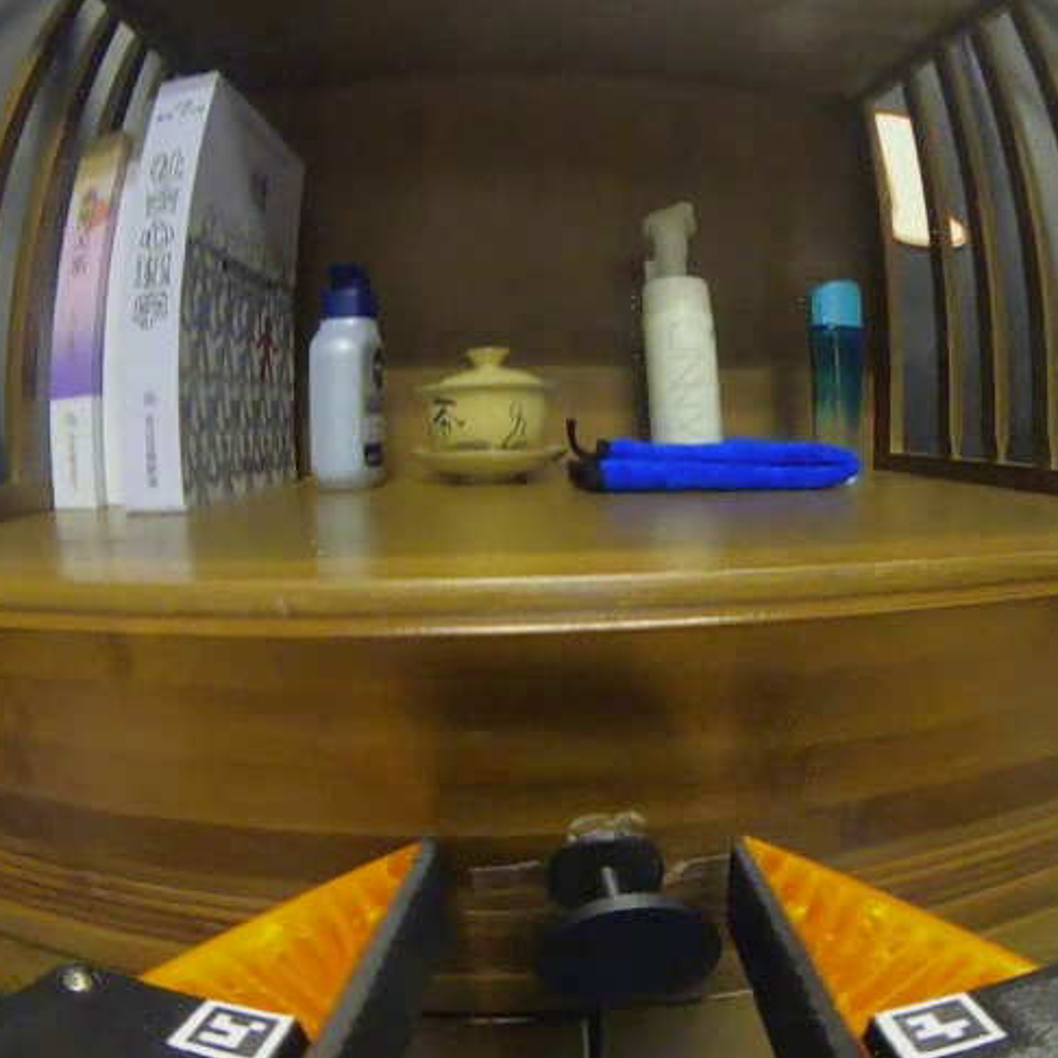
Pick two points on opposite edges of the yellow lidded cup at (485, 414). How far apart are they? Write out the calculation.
Physical size ≈ 6.8 cm
Opposite edges: (423, 414), (551, 414)
Size in the image = 551 - 423 = 128 px
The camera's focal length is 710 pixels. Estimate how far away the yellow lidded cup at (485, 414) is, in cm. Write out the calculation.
Distance from the camera = focal length × physical size / size in the image = 710 × 6.8 / 128 = 37.7 cm
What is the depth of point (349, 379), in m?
0.340
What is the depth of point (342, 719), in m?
0.147
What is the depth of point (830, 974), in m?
0.084
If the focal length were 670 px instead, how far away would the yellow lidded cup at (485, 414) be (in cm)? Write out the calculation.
Distance from the camera = focal length × physical size / size in the image = 670 × 6.8 / 128 = 35.6 cm
